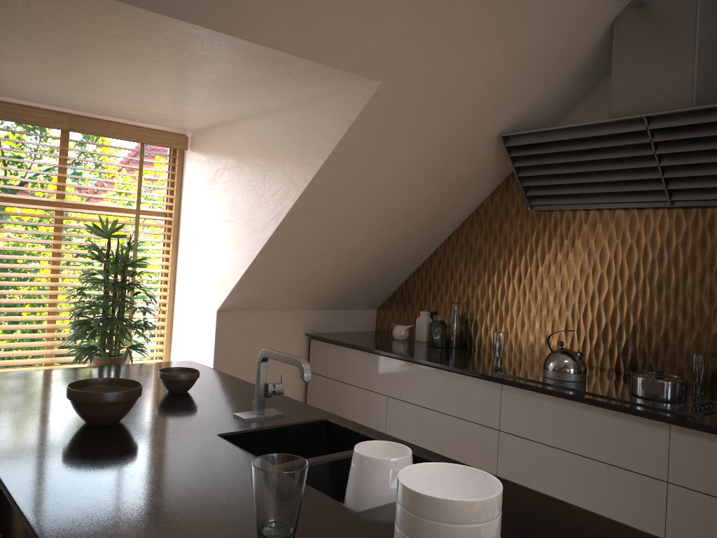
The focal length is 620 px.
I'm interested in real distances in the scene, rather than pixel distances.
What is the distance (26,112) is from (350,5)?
7.12 feet

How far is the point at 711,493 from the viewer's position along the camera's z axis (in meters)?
2.16

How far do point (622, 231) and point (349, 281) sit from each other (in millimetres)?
1649

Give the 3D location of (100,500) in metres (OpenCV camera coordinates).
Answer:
(-0.52, 0.52, 1.26)

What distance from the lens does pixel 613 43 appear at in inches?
113

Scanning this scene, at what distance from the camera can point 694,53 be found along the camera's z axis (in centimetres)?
259

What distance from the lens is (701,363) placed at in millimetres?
2654

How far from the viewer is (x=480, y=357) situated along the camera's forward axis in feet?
11.3

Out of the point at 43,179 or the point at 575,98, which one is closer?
the point at 575,98

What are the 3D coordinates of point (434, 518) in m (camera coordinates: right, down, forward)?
(0.12, 0.44, 0.99)

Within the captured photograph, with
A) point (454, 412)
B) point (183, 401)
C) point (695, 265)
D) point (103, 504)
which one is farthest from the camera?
point (454, 412)

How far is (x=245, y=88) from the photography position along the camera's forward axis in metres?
2.88

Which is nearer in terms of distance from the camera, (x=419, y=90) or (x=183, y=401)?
(x=183, y=401)

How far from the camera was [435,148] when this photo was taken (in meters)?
3.16

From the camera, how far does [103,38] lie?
229 cm

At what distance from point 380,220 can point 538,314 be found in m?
1.02

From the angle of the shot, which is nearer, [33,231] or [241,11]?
[241,11]

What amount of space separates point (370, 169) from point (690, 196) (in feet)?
4.83

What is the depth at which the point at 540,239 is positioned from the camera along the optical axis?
3.45 m

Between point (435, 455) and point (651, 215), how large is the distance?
1906 mm

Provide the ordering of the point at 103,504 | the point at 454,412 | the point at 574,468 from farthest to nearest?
the point at 454,412 > the point at 574,468 > the point at 103,504

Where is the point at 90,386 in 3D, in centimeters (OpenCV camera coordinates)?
(-81, 44, 189)

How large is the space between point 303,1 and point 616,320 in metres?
2.13
